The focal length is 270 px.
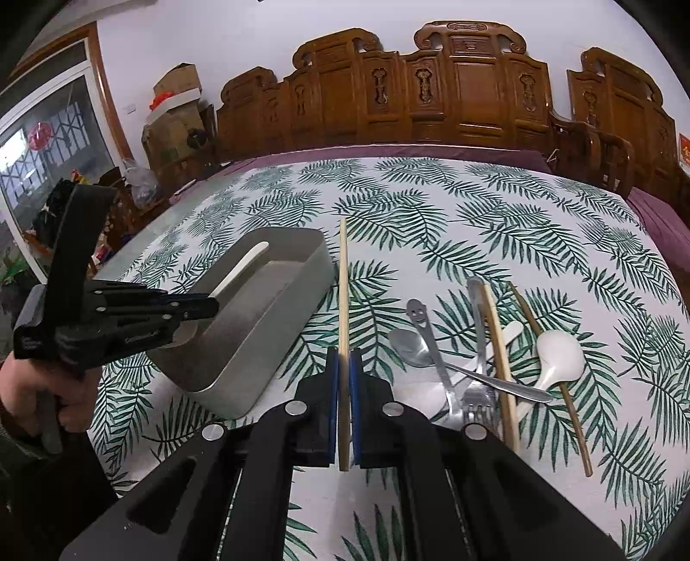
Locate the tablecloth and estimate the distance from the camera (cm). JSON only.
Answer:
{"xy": [431, 207], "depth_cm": 38.0}

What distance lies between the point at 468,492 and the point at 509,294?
0.23 m

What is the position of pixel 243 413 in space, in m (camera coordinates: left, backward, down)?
(0.084, -0.197, 0.103)

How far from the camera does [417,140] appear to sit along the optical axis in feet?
3.50

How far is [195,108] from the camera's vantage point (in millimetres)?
1461

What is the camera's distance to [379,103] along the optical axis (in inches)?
41.46

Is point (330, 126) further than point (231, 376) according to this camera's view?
Yes

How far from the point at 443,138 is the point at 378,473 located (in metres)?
1.25

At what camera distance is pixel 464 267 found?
0.894 ft

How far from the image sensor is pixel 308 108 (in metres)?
1.23

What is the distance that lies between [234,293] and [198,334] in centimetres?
7.2

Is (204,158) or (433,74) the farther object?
(204,158)

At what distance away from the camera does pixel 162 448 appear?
0.18 m

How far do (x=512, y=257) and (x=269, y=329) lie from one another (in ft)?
0.90

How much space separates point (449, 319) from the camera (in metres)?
0.23

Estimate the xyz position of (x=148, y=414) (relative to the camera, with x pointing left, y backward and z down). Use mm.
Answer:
(211, -208, 134)

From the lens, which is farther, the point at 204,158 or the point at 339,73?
the point at 204,158

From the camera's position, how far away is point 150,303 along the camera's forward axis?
0.600 feet
